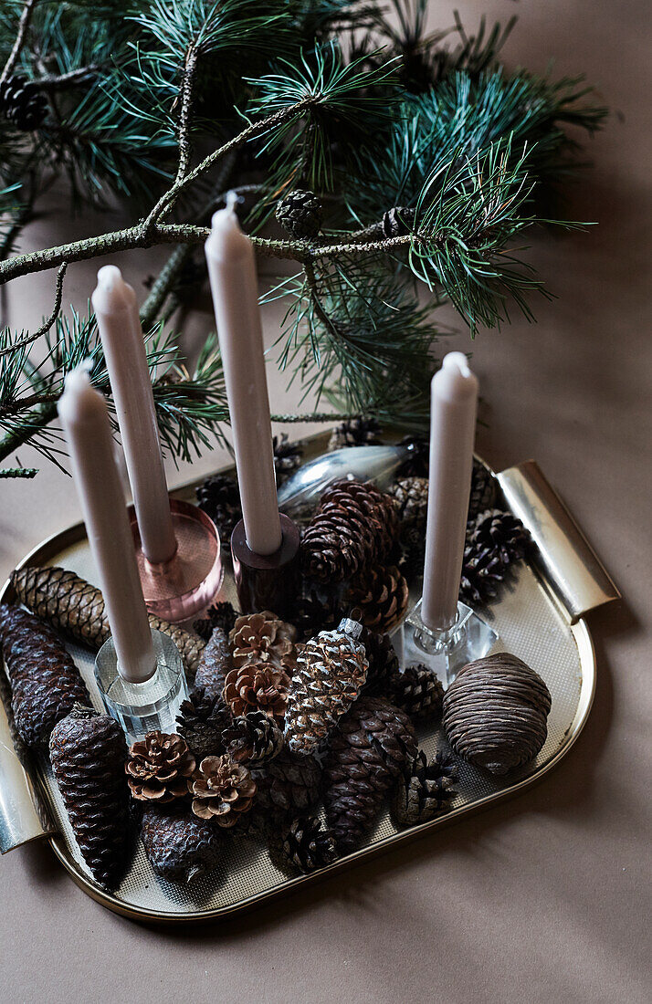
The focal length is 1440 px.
[request] How wide is the pine cone at (86,611) from the gripper's point of view, in inches? Digits only.
[reply] 1.3
[request] Judging by the image, how wide do you think the tall white candle at (245,374) is, in inches? Digits only.
[reply] 0.8
[request] Width across the pink glass candlestick holder at (183,568), please. Measure in inches. Digits only.
[reply] 2.0
[request] How wide is the small brown pine cone at (159,767) from the gripper's point of view, in inches? Digits only.
[reply] 1.5
[request] Depth to the pine cone at (86,611), please. Measure in inches. Digits only.
[reply] 32.6
[request] what length is the pine cone at (86,611)
Measure in inches. Digits only.
[reply] 4.6
